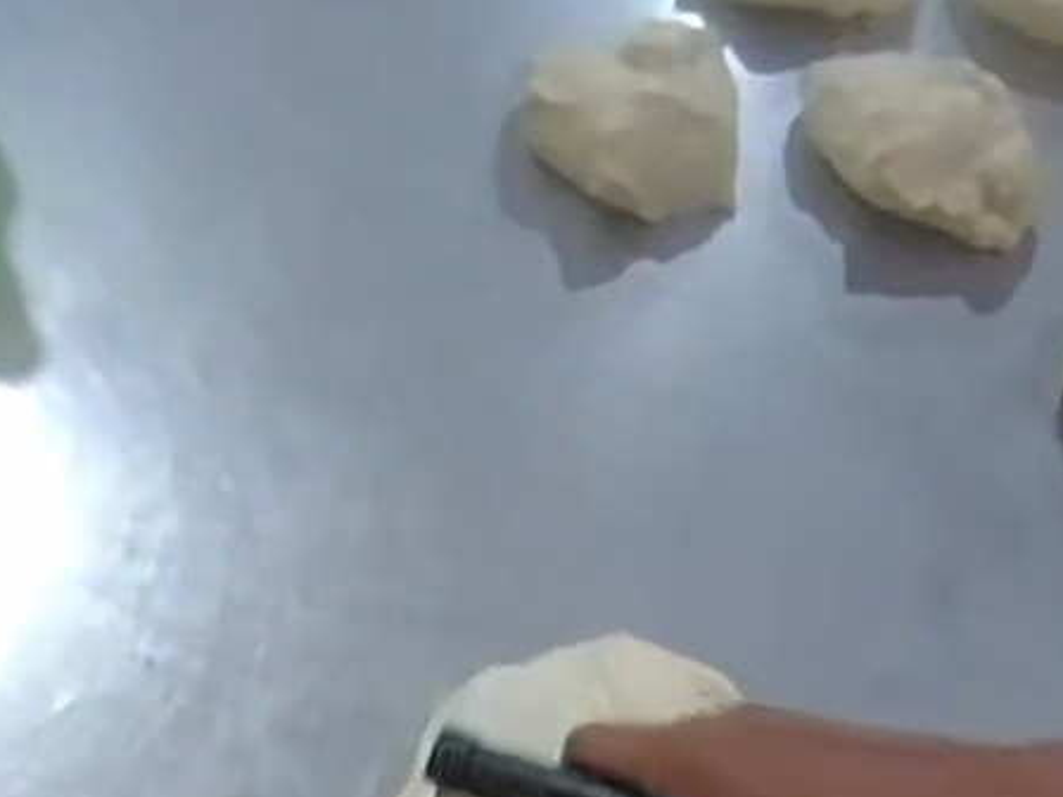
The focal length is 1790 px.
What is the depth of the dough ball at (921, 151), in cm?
85.8
